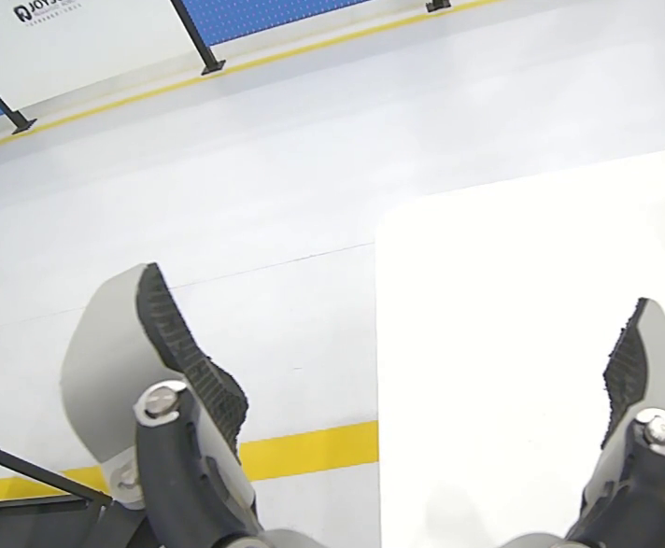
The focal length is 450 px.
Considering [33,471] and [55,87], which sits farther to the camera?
[55,87]

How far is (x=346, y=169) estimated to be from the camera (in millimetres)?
1733

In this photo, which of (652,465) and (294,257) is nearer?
(652,465)

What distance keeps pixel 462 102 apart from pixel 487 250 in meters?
1.575

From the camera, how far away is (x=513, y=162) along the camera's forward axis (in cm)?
146.4

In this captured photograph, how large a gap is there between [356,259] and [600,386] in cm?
112.0

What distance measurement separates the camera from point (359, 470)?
1.008 meters

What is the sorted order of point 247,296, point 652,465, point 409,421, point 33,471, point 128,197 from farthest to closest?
point 128,197
point 247,296
point 33,471
point 409,421
point 652,465

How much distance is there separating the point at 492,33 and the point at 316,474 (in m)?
2.114

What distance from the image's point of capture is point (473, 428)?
31.8 centimetres

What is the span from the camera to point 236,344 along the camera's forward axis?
1352 mm

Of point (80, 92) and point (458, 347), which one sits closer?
point (458, 347)

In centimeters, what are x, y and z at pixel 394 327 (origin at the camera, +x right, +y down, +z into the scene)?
(5.5, 4.8, 39.8)

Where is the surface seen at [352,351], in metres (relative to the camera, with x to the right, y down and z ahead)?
(0.054, 0.207, 1.203)

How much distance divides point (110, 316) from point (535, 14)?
8.569 ft

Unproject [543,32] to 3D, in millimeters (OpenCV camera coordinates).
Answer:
(978, -1142, 1962)

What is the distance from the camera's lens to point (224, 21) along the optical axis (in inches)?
104.68

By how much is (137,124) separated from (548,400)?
2.737m

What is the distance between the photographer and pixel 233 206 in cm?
180.9

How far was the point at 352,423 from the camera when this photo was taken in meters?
1.085

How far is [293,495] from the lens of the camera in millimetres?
1023

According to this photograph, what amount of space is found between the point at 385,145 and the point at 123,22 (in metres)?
1.952

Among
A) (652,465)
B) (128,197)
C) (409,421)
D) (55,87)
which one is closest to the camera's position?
(652,465)
